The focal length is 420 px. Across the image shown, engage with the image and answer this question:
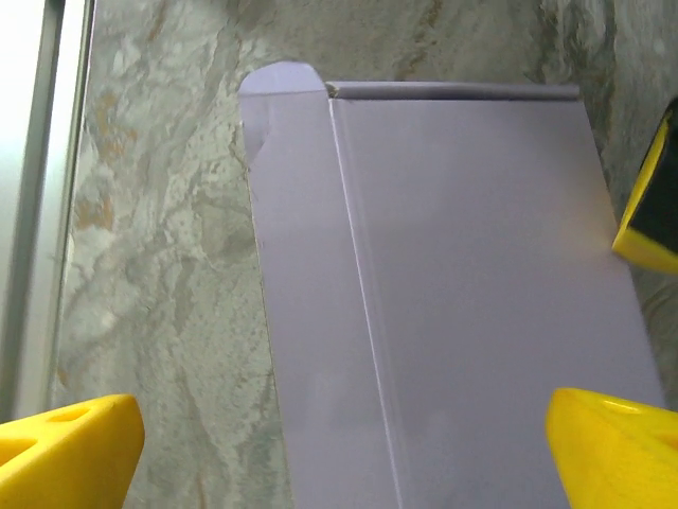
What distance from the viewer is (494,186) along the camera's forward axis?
0.191 m

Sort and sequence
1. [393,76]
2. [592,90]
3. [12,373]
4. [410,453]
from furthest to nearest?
1. [592,90]
2. [393,76]
3. [12,373]
4. [410,453]

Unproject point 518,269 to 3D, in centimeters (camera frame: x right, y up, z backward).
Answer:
(8.1, -0.7, -18.8)

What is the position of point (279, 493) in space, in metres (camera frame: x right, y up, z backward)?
(-0.028, -0.111, -0.191)

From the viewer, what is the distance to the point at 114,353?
0.615 feet

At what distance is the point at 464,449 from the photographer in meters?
0.162

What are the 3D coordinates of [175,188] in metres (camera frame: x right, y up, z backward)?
(-0.083, 0.033, -0.206)

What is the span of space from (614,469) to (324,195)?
125 mm

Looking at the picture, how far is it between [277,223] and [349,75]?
123 millimetres

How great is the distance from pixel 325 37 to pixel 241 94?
9.8cm

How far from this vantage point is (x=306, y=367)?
0.506 feet

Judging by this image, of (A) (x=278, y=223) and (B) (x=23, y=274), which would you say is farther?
(B) (x=23, y=274)

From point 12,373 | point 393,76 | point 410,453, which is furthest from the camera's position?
point 393,76

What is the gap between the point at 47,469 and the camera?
0.066 metres

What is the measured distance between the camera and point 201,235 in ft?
0.671

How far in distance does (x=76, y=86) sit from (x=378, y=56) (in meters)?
0.163

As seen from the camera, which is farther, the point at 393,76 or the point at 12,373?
the point at 393,76

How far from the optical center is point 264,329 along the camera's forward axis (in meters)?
0.203

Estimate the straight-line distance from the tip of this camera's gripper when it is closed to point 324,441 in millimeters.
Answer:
67

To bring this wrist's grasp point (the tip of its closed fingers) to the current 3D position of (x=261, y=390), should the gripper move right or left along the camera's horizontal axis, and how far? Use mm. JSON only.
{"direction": "left", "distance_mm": 39}

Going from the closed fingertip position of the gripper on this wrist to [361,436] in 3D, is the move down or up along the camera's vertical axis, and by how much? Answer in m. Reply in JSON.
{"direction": "down", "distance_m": 0.032}

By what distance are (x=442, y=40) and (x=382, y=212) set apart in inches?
5.87

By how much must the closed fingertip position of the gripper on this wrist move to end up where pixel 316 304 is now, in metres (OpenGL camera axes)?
(-0.010, 0.016, -0.064)

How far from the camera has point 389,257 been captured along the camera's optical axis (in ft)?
0.556

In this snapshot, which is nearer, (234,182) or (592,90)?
(234,182)

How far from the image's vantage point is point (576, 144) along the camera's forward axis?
211mm
